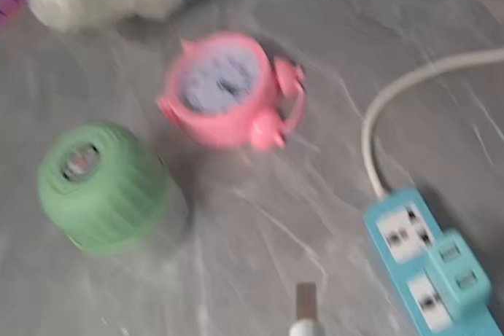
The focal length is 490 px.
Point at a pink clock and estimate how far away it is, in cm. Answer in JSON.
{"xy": [226, 89], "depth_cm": 49.9}
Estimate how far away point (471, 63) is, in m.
0.501
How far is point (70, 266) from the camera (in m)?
0.468
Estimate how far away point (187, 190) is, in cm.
48.9
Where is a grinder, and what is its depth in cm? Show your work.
Location: (102, 189)
Edges: (56, 140), (167, 252)
Size in pixels = sqrt((167 - 56)**2 + (252 - 140)**2) = 158 px
True size ~ 12.4 cm
Depth = focal length * true size / size in pixels = 490 * 12.4 / 158 = 38.5 cm
